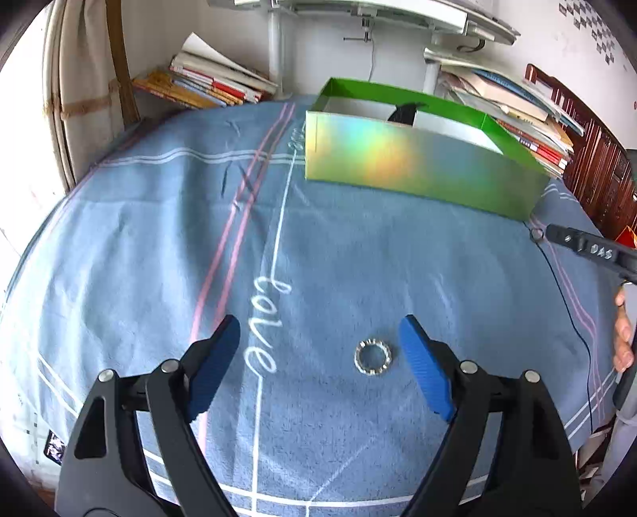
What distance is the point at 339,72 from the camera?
1.529 feet

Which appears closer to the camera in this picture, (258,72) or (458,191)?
(458,191)

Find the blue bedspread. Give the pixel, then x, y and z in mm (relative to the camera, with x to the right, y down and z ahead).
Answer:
(358,255), at (31, 2, 182)

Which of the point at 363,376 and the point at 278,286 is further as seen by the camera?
the point at 278,286

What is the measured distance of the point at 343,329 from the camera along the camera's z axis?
145 mm

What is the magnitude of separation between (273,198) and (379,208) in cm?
9.9

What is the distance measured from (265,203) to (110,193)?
0.772 feet

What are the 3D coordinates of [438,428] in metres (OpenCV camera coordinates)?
(0.070, 0.102, 0.101)

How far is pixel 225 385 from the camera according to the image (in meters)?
0.117

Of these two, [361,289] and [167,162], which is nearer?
[361,289]

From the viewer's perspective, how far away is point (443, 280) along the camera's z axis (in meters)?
0.169

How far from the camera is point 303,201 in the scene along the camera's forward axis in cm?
22.0

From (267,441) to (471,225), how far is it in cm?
24.8

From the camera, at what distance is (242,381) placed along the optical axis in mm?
120

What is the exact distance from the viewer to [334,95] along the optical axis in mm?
329

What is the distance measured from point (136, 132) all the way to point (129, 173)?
0.620 feet

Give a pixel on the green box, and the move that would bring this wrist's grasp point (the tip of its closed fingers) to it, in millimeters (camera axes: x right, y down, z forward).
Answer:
(418, 171), offset (95, -111, 79)

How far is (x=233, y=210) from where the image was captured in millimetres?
208

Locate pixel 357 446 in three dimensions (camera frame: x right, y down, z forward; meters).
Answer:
(0.021, 0.103, 0.098)
